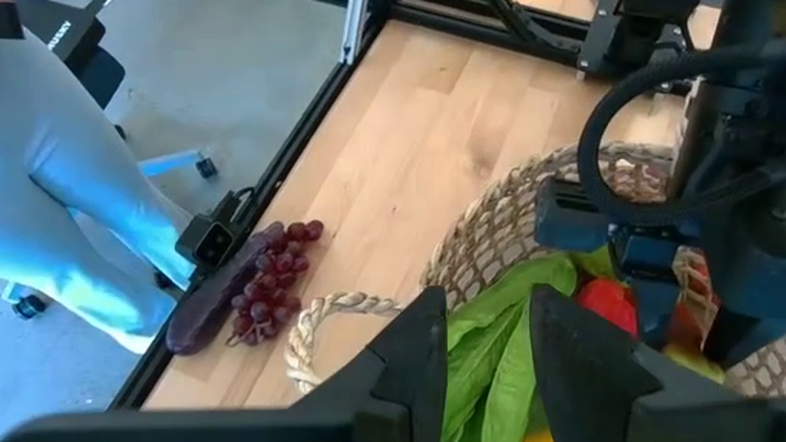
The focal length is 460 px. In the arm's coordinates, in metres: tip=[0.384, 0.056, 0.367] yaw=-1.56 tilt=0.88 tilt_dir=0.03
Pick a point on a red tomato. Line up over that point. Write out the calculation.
Red tomato: pixel (605, 297)
Where the gripper would land: (468, 418)
Error right in the image ≈ 0.121 m
Error up in the image ≈ 0.109 m
Image right, in the arm's axes = (cos(yaw), sin(yaw)) = (cos(-1.56), sin(-1.56)) = (0.011, -1.000)
Image up, in the arm's axes = (-sin(yaw), cos(yaw)) = (1.000, 0.011)
Move = error right · image right + error up · image up = 0.121 · (0.011, -1.000) + 0.109 · (1.000, 0.011) = (0.110, -0.120) m
New position = tip + move = (0.384, 0.056) + (0.110, -0.120) = (0.494, -0.064) m
Length of the move = √(0.110² + (-0.120)²) = 0.163 m
Lined up before the move (within 0.02 m)? 0.163 ≥ 0.02, so no
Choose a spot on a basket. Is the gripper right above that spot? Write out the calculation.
Basket: pixel (491, 241)
Where the gripper would land: (468, 418)
Error right in the image ≈ 0.023 m
Error up in the image ≈ 0.144 m
Image right, in the arm's axes = (cos(yaw), sin(yaw)) = (cos(-1.56), sin(-1.56)) = (0.011, -1.000)
Image up, in the arm's axes = (-sin(yaw), cos(yaw)) = (1.000, 0.011)
Move = error right · image right + error up · image up = 0.023 · (0.011, -1.000) + 0.144 · (1.000, 0.011) = (0.144, -0.021) m
New position = tip + move = (0.384, 0.056) + (0.144, -0.021) = (0.528, 0.035) m
Length of the move = √(0.144² + (-0.021)²) = 0.146 m
Lined up (within 0.02 m)? 0.146 ≥ 0.02, so no
